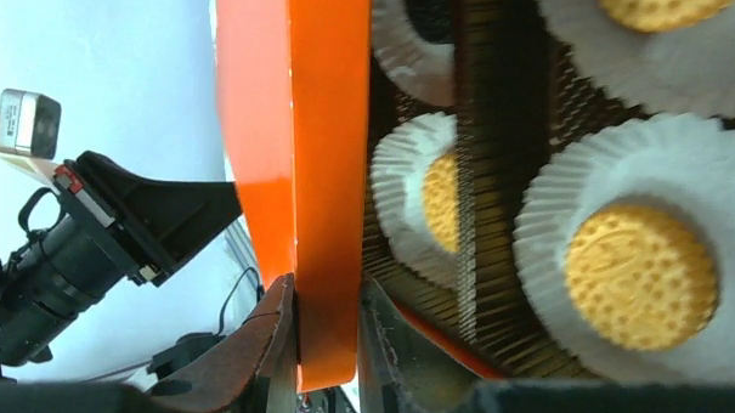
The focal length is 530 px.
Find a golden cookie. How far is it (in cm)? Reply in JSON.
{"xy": [640, 278], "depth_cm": 17.2}
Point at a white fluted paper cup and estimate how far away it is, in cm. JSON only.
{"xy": [670, 163], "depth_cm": 16.4}
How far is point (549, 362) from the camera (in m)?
0.205
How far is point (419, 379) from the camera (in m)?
0.076
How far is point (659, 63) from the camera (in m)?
0.160
